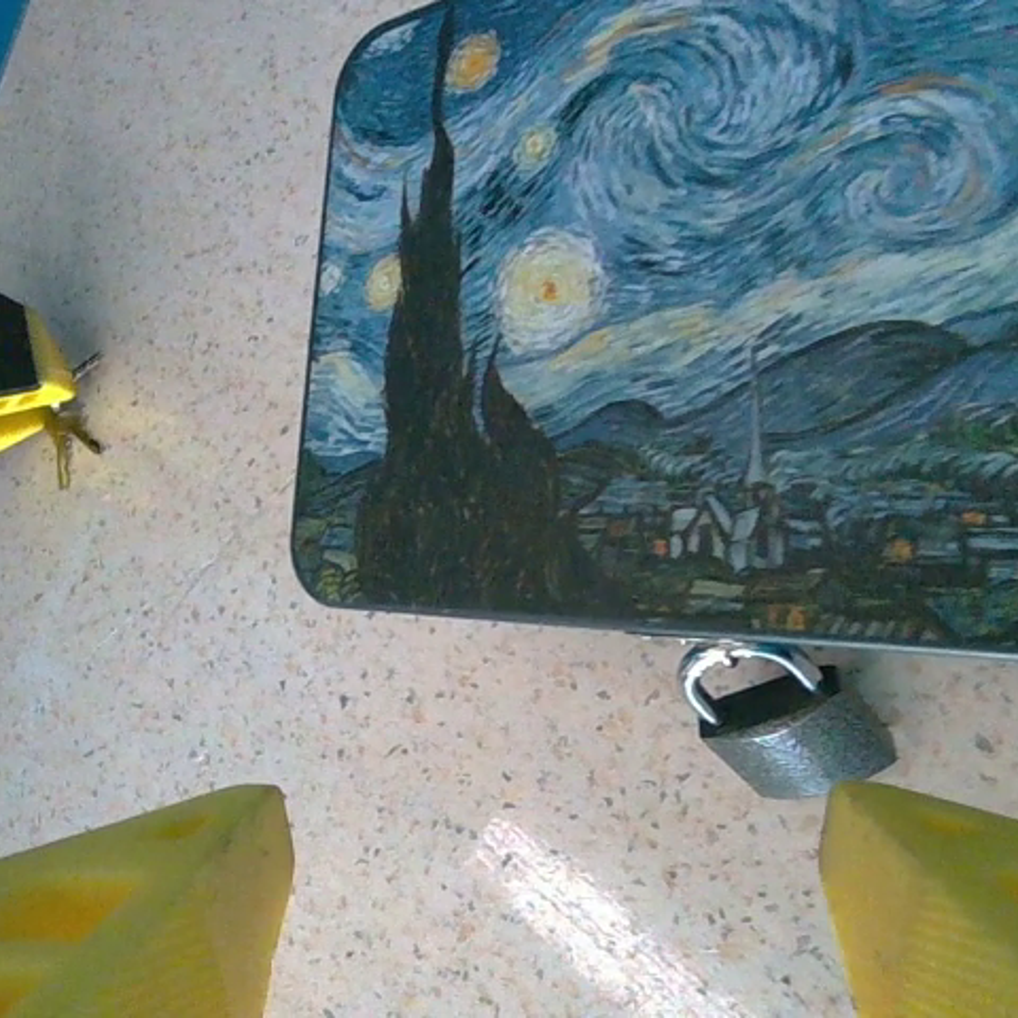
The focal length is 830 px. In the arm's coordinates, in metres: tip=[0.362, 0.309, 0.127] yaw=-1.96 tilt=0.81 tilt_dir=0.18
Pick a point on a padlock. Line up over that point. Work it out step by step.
Padlock: pixel (783, 722)
Going straight down, the gripper lands at: (768, 760)
Gap right in the image ≈ 0.005 m
Gap up in the image ≈ 0.007 m
Image right, in the arm's axes = (cos(yaw), sin(yaw)) = (cos(-1.96), sin(-1.96)) = (-0.379, -0.925)
Image up, in the arm's axes = (-sin(yaw), cos(yaw)) = (0.925, -0.379)
Move = gap right · image right + gap up · image up = 0.005 · (-0.379, -0.925) + 0.007 · (0.925, -0.379) = (0.005, -0.007) m
Goal = tip + move = (0.362, 0.309) + (0.005, -0.007) = (0.367, 0.302) m
Distance to move = √(0.005² + (-0.007)²) = 0.009 m
Lined up before the move (within 0.02 m)? 0.009 < 0.02, so yes
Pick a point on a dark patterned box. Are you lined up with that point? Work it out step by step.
Dark patterned box: pixel (751, 319)
Going straight down, the gripper lands at: (768, 760)
Gap right in the image ≈ 0.016 m (as if seen from straight overhead; perspective puts the point's pixel left of the landing spot)
Gap up in the image ≈ 0.071 m
Image right, in the arm's axes = (cos(yaw), sin(yaw)) = (cos(-1.96), sin(-1.96)) = (-0.379, -0.925)
Image up, in the arm's axes = (-sin(yaw), cos(yaw)) = (0.925, -0.379)
Move = gap right · image right + gap up · image up = 0.016 · (-0.379, -0.925) + 0.071 · (0.925, -0.379) = (0.060, -0.042) m
Goal = tip + move = (0.362, 0.309) + (0.060, -0.042) = (0.422, 0.267) m
Distance to move = √(0.060² + (-0.042)²) = 0.073 m
Lined up (within 0.02 m)? 0.073 ≥ 0.02, so no
